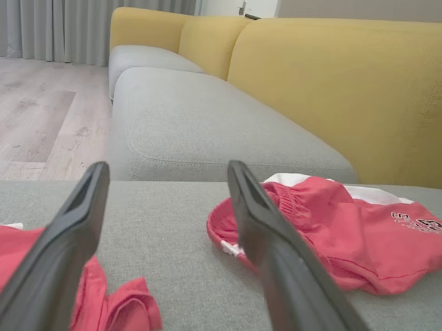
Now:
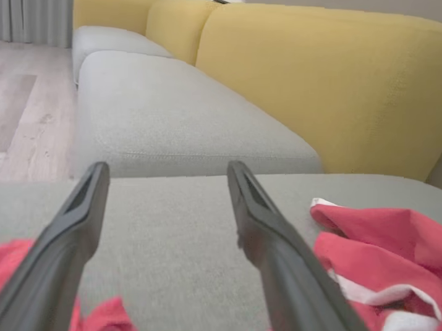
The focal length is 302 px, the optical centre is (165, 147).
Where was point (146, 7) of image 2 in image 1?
[179, 26]
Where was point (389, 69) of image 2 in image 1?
[427, 78]
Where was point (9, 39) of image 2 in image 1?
[51, 59]
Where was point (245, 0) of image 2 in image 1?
[278, 15]
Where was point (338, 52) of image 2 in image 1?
[372, 62]
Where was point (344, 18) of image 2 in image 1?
[378, 28]
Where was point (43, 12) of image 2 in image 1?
[83, 33]
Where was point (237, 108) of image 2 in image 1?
[268, 119]
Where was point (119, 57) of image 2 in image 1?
[152, 72]
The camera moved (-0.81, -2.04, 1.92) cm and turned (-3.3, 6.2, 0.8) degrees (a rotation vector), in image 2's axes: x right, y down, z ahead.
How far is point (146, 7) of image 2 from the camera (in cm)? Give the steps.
Same point in image 1: (179, 26)
Lens distortion: small
Corrected for the turn = (179, 26) rotated by (3.3, -6.2, -0.8) degrees = (144, 5)
Parallax in x = 144 - 146 = -2 px, too small to triangulate
Estimated depth: about 258.8 cm
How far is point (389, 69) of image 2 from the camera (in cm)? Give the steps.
Same point in image 1: (427, 78)
Lens distortion: too large to triangulate
Estimated depth: about 67.2 cm
